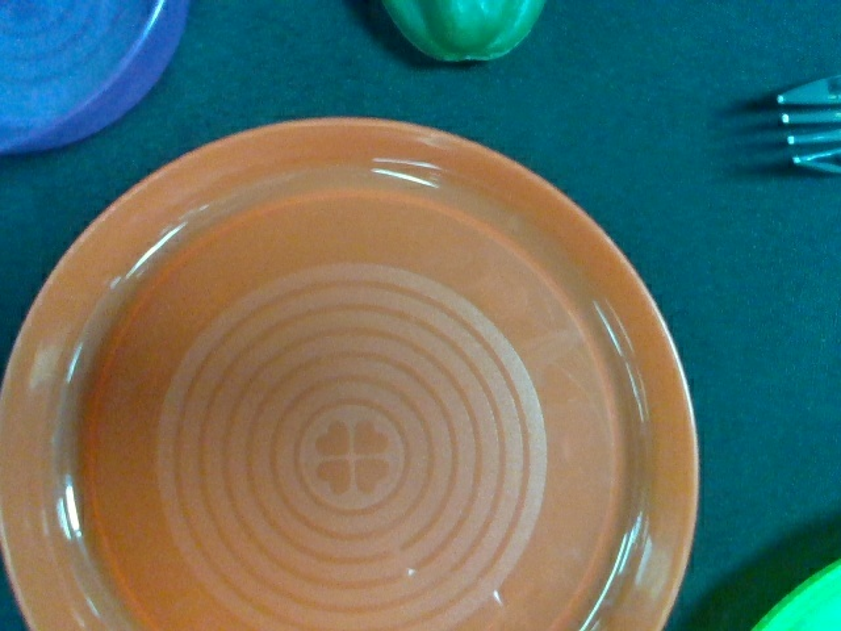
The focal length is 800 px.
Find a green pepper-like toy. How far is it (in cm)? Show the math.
Location: (451, 29)
Edges: (401, 30), (530, 30)
Span in pixels = 530 - 401 = 129 px
True span: about 3.5 cm
Distance from the camera = focal length * true span / span in pixels = 800 * 3.5 / 129 = 21.7 cm
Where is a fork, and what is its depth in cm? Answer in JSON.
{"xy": [812, 99], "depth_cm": 22.8}
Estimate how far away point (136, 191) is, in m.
0.213
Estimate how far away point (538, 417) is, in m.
0.227
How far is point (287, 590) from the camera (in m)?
0.227
